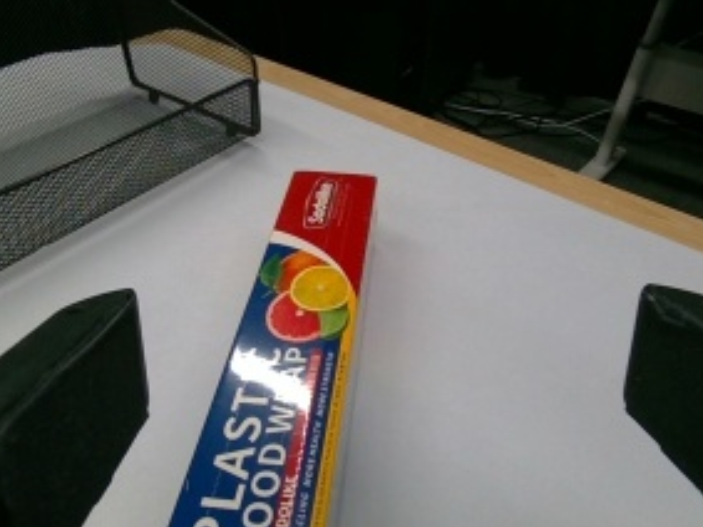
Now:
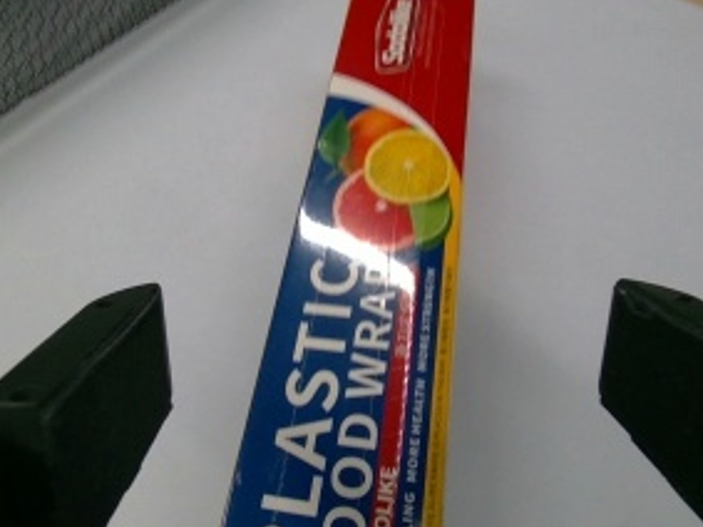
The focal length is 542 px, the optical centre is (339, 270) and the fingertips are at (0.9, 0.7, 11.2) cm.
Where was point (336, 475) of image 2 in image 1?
[255, 482]
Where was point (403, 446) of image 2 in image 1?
[302, 462]
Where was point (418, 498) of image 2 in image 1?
[311, 497]
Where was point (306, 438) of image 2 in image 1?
[236, 460]
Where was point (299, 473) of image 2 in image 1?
[228, 482]
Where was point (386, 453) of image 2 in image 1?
[290, 467]
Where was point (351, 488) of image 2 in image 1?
[264, 490]
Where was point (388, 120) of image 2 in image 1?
[310, 259]
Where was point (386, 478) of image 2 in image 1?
[289, 482]
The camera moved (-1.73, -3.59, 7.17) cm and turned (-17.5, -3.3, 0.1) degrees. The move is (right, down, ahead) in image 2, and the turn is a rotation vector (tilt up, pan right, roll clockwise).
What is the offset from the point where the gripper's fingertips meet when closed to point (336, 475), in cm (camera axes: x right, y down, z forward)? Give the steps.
Match in image 1: (255, 482)
Lens distortion: small
Corrected for the turn = (255, 482) rotated by (17.5, 3.3, -0.1) degrees = (292, 306)
Parallax in y = 306 − 475 = -169 px
Pixels from centre = 306 − 270 = 36 px
Depth = (focal length × move down − pixels from centre × move ahead) / parallax = (542 × (-3.59) − 36 × 7.17) / (-169) = (-1945.78 − 258.12) / (-169) = -2203.9 / (-169) = 13.0 cm
Right of the camera = (x − centre x) × depth / focal length = (336 − 339) × 13.0 / 542 = -0.1 cm
Down from the camera = (y − centre y) × depth / focal length = (475 − 270) × 13.0 / 542 = 4.9 cm
From the fingertips = (right, down, depth) − fingertips = (-0.1, 4.9, 13.0) − (0.9, 0.7, 11.2) = (-1.0, 4.2, 1.8) cm
Would the fingertips close on that exact spot? no
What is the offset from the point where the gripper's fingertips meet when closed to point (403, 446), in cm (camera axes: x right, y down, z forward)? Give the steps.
Match in image 1: (302, 462)
Lens distortion: small
Corrected for the turn = (302, 462) rotated by (17.5, 3.3, -0.1) degrees = (335, 289)
Parallax in y = 289 − 446 = -157 px
Pixels from centre = 289 − 270 = 19 px
Depth = (focal length × move down − pixels from centre × move ahead) / parallax = (542 × (-3.59) − 19 × 7.17) / (-157) = (-1945.78 − 136.23) / (-157) = -2082.01 / (-157) = 13.3 cm
Right of the camera = (x − centre x) × depth / focal length = (403 − 339) × 13.3 / 542 = 1.6 cm
Down from the camera = (y − centre y) × depth / focal length = (446 − 270) × 13.3 / 542 = 4.3 cm
From the fingertips = (right, down, depth) − fingertips = (1.6, 4.3, 13.3) − (0.9, 0.7, 11.2) = (0.7, 3.6, 2.1) cm
Would the fingertips close on that exact spot? no
